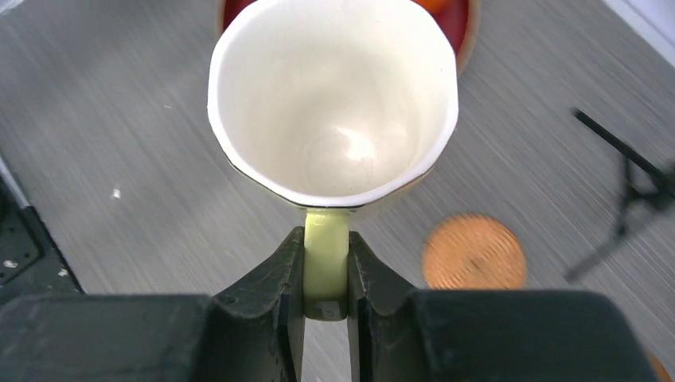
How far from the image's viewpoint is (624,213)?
368 millimetres

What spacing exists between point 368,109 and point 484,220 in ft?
0.91

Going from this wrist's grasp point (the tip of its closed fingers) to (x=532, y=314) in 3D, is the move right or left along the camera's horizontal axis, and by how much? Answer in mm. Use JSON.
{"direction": "right", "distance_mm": 22}

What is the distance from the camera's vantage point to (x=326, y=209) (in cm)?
11.5

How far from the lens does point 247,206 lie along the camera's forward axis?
0.41m

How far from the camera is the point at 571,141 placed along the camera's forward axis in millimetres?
383

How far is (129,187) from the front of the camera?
43.1cm

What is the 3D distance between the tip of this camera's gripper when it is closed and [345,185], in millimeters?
26

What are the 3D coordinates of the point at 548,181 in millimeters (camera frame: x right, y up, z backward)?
(239, 15, -380)

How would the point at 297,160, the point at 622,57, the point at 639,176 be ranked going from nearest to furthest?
1. the point at 297,160
2. the point at 639,176
3. the point at 622,57

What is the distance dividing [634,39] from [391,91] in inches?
16.72

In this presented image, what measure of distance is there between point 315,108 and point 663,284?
1.397 ft

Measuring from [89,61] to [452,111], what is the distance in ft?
1.73

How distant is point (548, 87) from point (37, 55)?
2.179ft

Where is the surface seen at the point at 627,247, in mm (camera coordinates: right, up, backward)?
(315, -55, -364)

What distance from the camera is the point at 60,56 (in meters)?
0.47

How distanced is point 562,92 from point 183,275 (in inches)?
19.33

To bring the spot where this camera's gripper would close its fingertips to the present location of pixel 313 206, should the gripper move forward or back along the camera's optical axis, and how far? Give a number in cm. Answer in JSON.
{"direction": "back", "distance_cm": 4.5}

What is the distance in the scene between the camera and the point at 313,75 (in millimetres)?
145

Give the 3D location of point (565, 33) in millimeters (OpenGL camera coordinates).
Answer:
(271, 190, -398)

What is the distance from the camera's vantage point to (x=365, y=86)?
0.488ft

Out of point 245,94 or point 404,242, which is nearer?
point 245,94

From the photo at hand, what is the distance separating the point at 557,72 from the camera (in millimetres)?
393

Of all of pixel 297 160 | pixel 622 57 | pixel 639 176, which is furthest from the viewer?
pixel 622 57

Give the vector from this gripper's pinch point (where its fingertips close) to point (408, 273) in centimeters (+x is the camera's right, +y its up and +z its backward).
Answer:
(8.7, -6.9, -23.5)

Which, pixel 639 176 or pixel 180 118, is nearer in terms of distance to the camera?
pixel 639 176

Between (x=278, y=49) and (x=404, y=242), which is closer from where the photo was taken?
(x=278, y=49)
